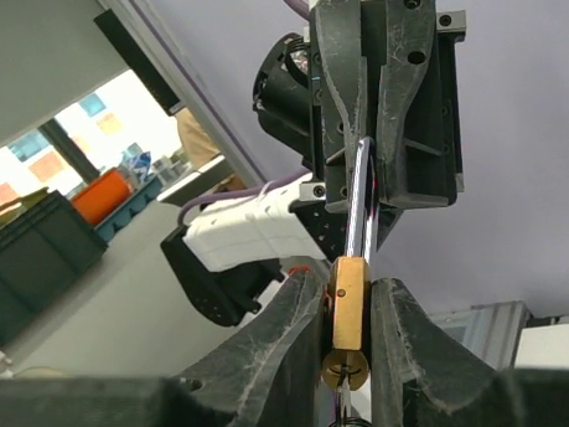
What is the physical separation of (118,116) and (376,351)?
3.106 m

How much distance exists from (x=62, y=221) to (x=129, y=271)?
0.382 meters

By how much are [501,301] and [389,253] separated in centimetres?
19.2

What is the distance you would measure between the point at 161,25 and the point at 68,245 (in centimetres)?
173.2

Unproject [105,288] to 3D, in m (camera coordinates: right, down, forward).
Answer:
(-0.766, 0.328, 2.464)

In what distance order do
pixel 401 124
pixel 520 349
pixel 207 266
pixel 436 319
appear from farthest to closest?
1. pixel 436 319
2. pixel 520 349
3. pixel 207 266
4. pixel 401 124

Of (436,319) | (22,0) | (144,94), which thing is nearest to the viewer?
(436,319)

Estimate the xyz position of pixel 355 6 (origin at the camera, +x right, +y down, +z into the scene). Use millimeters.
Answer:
(33, -94, 241)

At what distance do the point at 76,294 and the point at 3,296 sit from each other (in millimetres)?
296

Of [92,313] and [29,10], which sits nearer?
[92,313]

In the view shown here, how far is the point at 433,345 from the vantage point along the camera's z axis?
0.086 meters

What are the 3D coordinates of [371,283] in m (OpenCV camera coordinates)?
(0.023, 0.018, 0.138)

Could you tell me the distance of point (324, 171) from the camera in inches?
10.40

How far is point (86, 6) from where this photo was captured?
2.969 meters

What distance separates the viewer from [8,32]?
266.3cm

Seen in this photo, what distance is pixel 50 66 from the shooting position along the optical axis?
2.776 metres

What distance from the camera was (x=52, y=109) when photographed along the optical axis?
108.04 inches

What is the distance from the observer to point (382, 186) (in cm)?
17.6

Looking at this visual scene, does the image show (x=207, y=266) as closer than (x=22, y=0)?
Yes

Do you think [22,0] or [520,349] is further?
[22,0]

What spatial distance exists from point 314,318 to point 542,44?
558mm

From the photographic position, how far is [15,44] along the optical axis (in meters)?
2.676

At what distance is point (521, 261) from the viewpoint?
2.421 feet
